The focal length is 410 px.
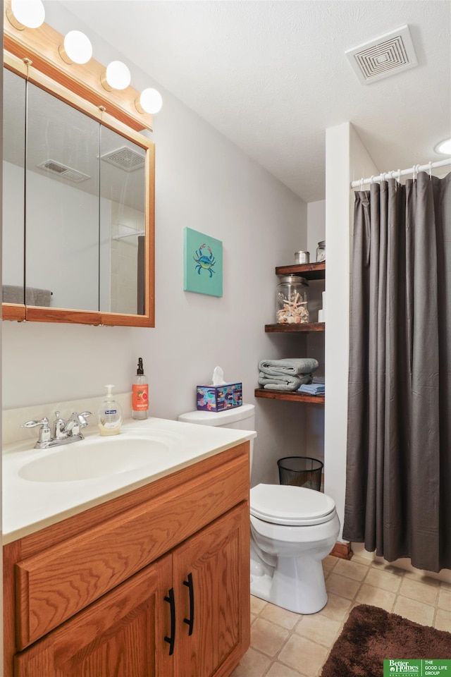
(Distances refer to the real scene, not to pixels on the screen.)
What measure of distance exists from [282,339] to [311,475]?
37.4 inches

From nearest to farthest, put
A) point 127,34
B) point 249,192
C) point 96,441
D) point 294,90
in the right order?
point 96,441 → point 127,34 → point 294,90 → point 249,192

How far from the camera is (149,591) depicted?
0.97 meters

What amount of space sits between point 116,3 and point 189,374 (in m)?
1.48

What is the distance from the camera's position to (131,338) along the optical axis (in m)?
1.68

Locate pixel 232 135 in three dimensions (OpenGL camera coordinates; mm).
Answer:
(38, 1139, -2271)

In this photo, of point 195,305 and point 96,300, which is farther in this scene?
point 195,305

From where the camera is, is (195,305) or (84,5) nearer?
(84,5)

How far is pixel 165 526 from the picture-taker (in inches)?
39.9

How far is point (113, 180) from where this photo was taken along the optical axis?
5.01 ft

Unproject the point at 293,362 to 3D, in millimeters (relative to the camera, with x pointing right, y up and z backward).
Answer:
(424, -147, -2527)

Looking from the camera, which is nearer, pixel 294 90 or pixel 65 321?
pixel 65 321

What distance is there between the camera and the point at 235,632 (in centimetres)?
130

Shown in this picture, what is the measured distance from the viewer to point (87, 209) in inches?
56.4

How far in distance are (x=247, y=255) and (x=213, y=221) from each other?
1.26 ft

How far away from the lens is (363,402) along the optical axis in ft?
6.73

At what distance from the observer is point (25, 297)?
1230 millimetres

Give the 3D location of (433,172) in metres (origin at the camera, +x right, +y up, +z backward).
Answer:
(1.31, 1.05, -2.57)

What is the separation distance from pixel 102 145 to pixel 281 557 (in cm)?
181

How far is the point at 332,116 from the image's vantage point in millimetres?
2098

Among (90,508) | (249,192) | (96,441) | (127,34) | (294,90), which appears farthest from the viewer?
(249,192)

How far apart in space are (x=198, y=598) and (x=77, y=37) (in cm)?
175

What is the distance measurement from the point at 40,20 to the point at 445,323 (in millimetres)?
1932
